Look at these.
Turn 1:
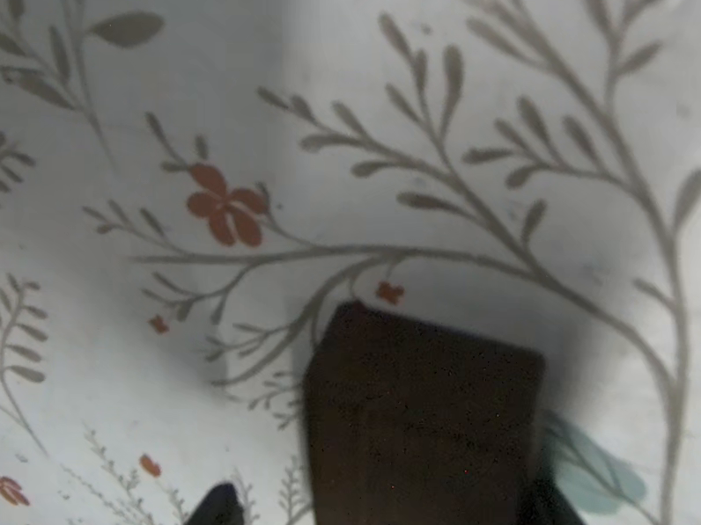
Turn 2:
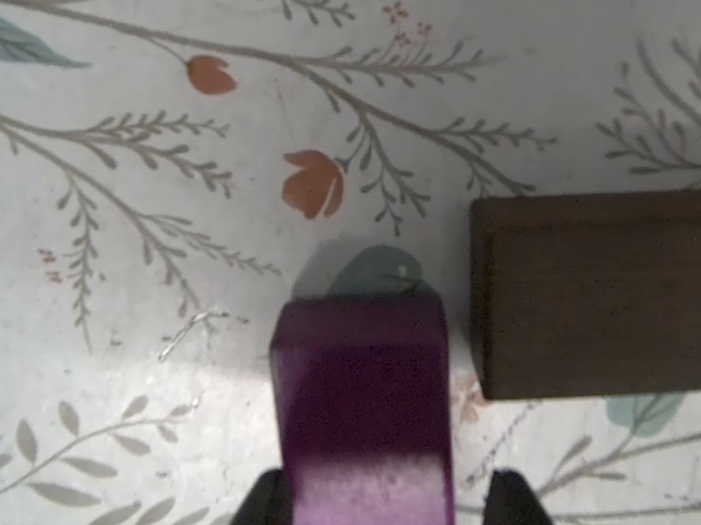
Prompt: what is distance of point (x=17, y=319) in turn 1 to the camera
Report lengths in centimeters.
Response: 12.7

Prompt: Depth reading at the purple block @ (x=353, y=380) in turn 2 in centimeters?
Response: 10.1

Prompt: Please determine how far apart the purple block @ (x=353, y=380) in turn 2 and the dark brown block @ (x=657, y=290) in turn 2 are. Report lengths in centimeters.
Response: 5.1

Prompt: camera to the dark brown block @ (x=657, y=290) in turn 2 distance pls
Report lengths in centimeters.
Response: 9.4

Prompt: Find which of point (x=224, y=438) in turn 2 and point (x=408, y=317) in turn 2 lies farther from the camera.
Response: point (x=224, y=438) in turn 2

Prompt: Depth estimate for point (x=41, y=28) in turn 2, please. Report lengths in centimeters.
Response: 9.6

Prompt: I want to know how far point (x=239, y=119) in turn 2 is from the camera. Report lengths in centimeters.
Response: 10.1

